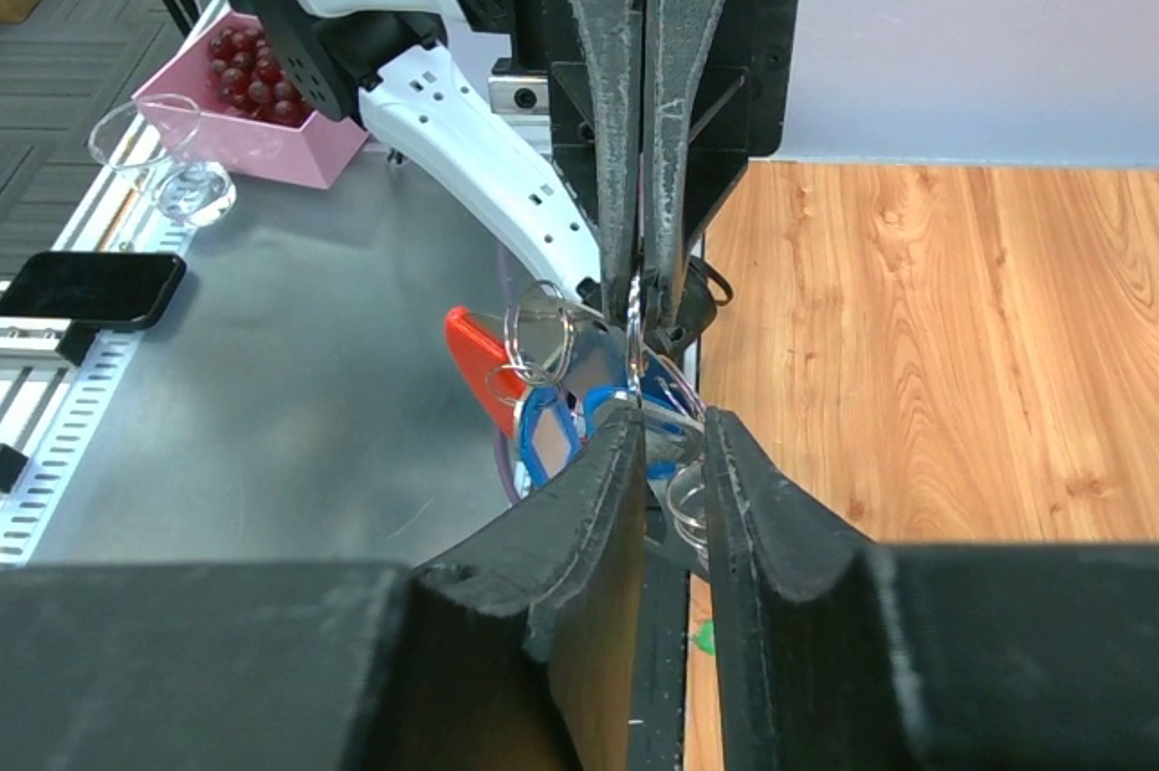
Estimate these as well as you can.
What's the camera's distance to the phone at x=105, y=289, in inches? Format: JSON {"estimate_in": 25.8}
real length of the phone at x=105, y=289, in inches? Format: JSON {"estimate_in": 5.8}
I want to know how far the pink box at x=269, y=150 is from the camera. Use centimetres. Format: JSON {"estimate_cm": 69.7}
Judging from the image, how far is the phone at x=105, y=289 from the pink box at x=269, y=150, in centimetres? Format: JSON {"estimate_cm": 18.0}
